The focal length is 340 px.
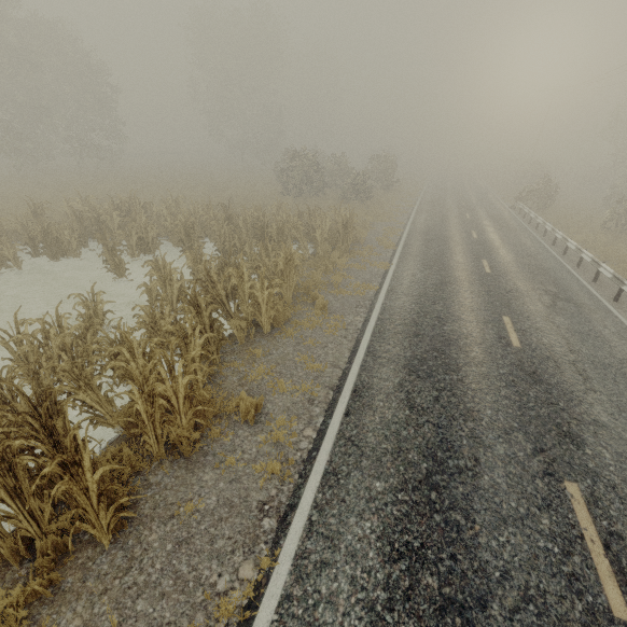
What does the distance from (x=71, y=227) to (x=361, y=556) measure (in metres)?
16.0

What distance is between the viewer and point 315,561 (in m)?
4.00

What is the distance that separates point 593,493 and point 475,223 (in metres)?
20.0

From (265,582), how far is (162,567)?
1279mm

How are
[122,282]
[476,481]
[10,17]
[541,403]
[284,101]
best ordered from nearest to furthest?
[476,481], [541,403], [122,282], [10,17], [284,101]

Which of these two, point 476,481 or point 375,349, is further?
point 375,349

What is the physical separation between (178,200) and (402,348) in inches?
566

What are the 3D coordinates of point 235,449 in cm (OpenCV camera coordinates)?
(-129, 227, 562)

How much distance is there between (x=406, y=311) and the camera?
401 inches

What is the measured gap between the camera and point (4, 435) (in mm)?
3976

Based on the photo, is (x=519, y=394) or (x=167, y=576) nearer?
(x=167, y=576)

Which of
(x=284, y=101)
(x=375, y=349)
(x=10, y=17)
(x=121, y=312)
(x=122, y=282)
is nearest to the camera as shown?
(x=375, y=349)

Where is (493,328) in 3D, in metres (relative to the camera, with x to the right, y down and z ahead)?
(4.93, 0.42, 9.41)

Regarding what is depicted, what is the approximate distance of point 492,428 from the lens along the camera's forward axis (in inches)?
237

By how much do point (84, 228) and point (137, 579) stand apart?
15.0 meters

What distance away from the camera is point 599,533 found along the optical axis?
439cm

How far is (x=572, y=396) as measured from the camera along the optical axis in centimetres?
691

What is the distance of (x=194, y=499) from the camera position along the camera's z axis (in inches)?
189

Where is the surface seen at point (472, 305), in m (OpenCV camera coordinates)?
(4.93, -0.23, 10.70)

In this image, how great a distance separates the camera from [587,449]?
5.67 m

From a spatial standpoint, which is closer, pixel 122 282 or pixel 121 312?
pixel 121 312
